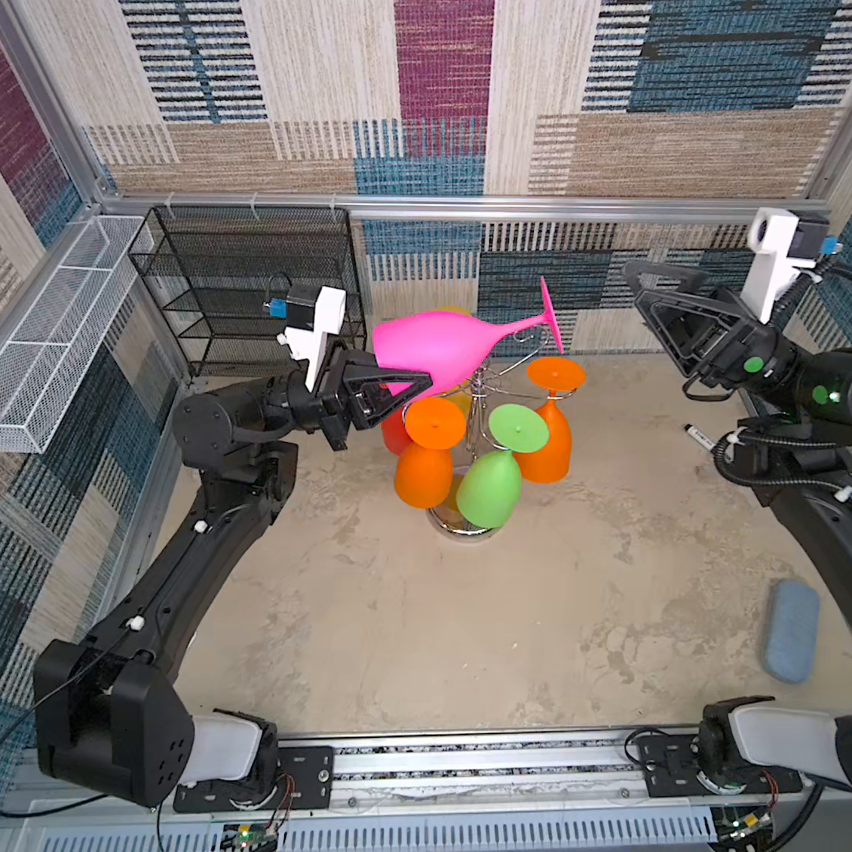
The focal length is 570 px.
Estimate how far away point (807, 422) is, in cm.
49.0
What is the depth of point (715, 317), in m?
0.454
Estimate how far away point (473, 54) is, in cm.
80.7
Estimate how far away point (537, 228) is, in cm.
104.5
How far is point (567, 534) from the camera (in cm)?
98.5
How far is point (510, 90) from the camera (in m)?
0.844
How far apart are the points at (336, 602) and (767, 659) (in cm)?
64.3
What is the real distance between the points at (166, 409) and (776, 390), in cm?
112.1
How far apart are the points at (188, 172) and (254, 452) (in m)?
0.630
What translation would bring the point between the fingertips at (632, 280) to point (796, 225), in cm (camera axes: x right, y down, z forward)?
10.8, -2.9, -5.5
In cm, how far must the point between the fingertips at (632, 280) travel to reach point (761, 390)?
15.6
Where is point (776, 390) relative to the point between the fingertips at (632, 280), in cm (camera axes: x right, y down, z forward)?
13.1, 9.6, 1.1
